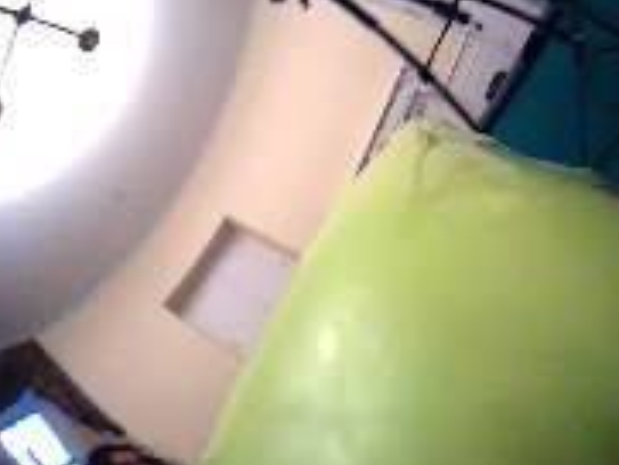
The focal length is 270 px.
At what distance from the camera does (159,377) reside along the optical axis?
265.3 centimetres

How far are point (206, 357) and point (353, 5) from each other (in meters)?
3.652

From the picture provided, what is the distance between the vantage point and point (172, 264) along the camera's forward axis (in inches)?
156.83

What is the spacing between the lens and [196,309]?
379.9 centimetres

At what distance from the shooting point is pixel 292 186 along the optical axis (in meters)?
4.549

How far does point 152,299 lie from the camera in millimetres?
3475

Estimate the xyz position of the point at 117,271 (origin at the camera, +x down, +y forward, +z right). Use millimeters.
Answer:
(628, 3608, -2985)

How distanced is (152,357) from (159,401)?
592 millimetres

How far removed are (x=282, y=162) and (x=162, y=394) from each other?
3.771 metres

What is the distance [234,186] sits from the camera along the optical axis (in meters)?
4.613

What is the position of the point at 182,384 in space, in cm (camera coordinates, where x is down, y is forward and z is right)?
(177.8, 269.9, -150.8)

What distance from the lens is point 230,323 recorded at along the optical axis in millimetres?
3785

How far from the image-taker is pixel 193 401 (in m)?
2.567

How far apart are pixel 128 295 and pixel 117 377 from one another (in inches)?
49.88

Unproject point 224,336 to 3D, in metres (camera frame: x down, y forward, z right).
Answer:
(1.502, 3.617, -1.247)

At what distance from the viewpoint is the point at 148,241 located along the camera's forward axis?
13.601ft
